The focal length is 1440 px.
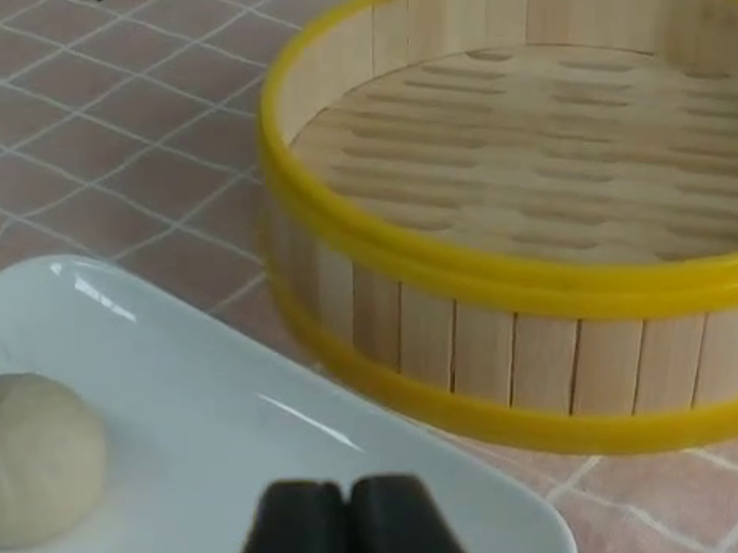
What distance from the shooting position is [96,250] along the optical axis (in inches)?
21.92

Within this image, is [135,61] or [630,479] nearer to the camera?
[630,479]

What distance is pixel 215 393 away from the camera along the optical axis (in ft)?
1.56

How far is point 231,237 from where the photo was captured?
561 millimetres

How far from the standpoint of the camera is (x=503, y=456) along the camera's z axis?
46.1 centimetres

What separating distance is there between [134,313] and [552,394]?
0.15m

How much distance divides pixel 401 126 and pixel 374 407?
0.529 feet

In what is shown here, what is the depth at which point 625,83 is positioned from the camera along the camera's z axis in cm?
59.9

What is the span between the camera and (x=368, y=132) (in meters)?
0.57

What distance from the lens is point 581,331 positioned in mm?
436

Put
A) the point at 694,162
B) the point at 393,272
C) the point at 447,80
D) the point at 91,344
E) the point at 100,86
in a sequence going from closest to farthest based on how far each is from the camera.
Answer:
the point at 393,272, the point at 91,344, the point at 694,162, the point at 447,80, the point at 100,86

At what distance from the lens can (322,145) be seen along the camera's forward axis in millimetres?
554

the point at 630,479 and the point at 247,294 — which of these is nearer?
the point at 630,479

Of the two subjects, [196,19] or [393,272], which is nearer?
[393,272]

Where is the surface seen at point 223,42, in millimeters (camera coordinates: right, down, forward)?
(-71, -114, 694)

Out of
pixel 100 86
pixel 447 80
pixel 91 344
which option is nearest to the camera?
pixel 91 344

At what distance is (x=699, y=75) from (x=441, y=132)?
114 millimetres

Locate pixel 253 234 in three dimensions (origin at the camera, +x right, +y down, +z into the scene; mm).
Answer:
(-45, -17, 562)

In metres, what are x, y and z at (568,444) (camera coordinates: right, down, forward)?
(0.062, 0.053, 0.460)

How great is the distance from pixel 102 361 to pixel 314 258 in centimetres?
8.3

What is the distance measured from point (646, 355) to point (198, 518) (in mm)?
144

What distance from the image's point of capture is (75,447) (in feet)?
1.40

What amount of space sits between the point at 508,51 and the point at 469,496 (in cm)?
25.6
